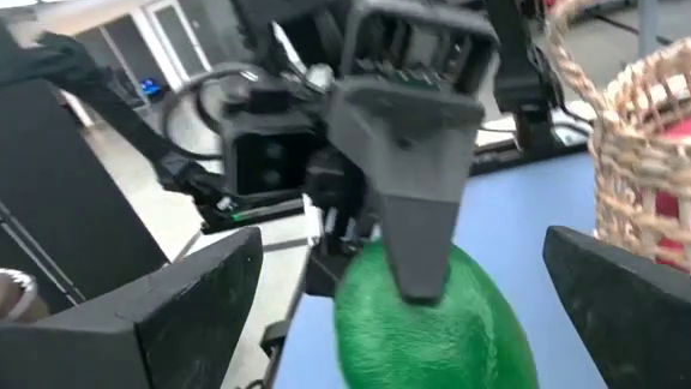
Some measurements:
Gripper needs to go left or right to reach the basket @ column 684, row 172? right
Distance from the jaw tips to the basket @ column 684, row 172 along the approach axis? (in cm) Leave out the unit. 9.5
